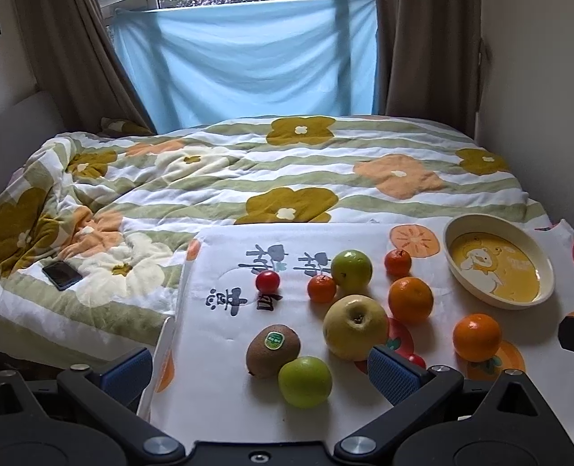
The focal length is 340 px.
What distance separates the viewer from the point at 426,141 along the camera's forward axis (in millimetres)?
1215

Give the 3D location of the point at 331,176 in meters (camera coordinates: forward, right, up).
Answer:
(1.014, 0.137, 0.174)

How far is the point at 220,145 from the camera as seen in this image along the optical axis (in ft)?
4.11

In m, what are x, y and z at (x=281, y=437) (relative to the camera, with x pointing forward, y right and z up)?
(0.281, -0.002, -0.197)

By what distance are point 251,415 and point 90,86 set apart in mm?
1779

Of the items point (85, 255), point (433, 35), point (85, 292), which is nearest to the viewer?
point (85, 292)

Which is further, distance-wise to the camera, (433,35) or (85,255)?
(433,35)

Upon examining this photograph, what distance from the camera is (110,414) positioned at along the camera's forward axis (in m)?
0.06

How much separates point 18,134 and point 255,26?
1.20 m

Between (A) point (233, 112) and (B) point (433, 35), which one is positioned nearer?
(B) point (433, 35)

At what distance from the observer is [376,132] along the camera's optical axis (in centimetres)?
125.8

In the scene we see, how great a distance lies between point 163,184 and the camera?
1068mm

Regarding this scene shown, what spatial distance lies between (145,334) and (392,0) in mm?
1620

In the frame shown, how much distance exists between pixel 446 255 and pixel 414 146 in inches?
34.42

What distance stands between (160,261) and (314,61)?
1.29 m

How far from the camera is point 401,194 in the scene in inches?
36.87

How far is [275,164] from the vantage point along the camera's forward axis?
3.673ft

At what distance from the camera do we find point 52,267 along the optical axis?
2.511 ft

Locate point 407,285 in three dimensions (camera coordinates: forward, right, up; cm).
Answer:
(37.2, 14.2, -5.9)

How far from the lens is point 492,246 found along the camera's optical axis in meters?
0.48

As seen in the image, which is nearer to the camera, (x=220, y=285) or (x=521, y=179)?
(x=220, y=285)

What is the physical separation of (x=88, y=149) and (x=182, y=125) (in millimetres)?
571

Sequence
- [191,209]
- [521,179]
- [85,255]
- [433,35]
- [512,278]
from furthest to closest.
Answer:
[433,35], [521,179], [191,209], [85,255], [512,278]
